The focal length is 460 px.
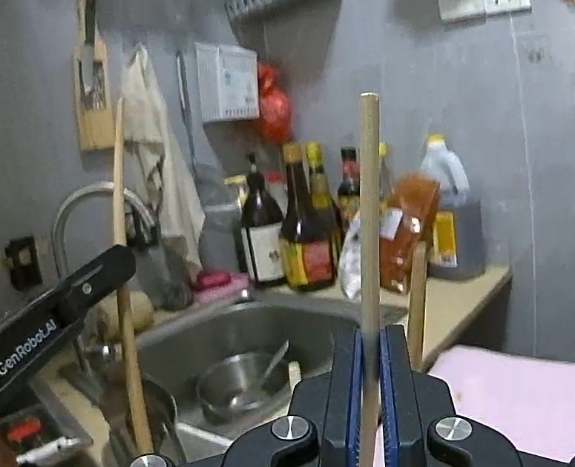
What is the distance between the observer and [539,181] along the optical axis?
694 mm

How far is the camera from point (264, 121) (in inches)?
38.00

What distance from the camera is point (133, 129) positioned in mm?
780

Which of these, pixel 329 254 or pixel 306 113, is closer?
pixel 329 254

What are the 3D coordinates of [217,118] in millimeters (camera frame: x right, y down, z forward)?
(-144, -227, 885)

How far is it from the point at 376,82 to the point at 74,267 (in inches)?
26.36

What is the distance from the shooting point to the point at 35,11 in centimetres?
64.1

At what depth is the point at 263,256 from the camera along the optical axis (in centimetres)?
87.6

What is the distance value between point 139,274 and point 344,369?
30.69 inches

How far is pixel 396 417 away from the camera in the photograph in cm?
8.8

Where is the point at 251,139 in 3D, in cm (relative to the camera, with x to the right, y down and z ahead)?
(-8.3, -20.9, 101.1)

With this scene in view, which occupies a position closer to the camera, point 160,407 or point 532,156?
point 160,407

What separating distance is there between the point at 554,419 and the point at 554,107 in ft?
1.780

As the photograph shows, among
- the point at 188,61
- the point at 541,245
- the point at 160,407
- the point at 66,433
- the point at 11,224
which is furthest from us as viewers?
the point at 188,61

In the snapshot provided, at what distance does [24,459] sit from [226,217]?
2.231 ft

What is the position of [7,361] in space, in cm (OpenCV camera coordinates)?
(-8.9, 4.0, 12.0)

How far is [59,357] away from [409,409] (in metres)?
0.729

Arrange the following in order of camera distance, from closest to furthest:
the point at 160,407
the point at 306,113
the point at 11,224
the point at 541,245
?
the point at 160,407, the point at 11,224, the point at 541,245, the point at 306,113

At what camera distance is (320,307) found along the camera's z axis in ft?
2.465

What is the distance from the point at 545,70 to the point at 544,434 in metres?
0.599

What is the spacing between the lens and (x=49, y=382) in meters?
0.579

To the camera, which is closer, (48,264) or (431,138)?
(48,264)

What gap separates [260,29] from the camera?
3.375 ft
